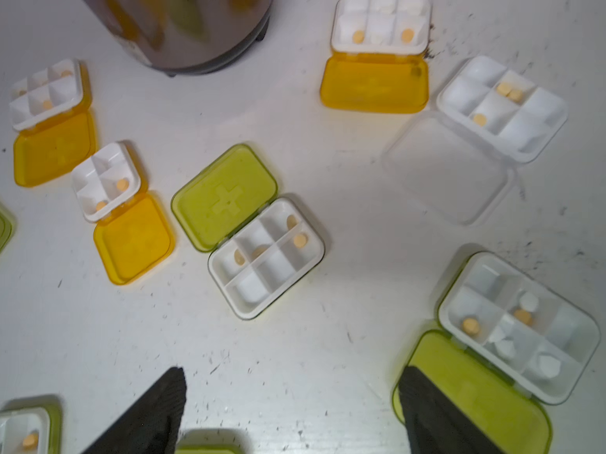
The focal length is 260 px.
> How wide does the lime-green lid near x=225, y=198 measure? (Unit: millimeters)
72
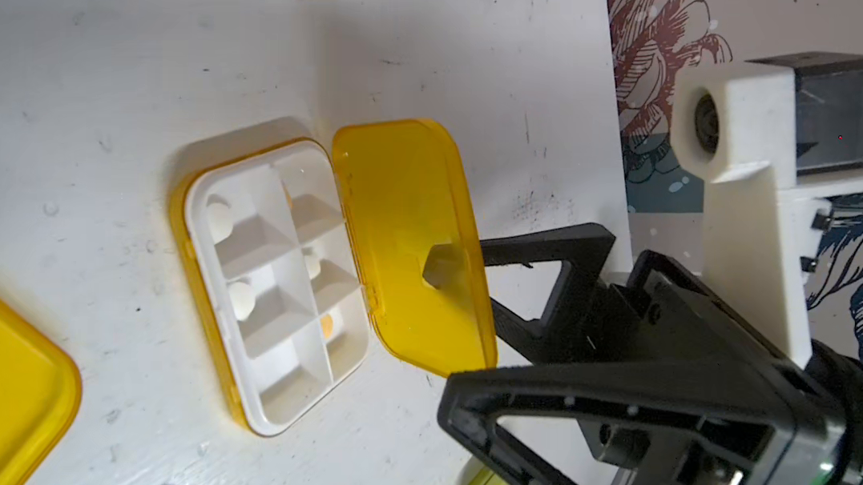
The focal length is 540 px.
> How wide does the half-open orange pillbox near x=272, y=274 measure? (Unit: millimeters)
105
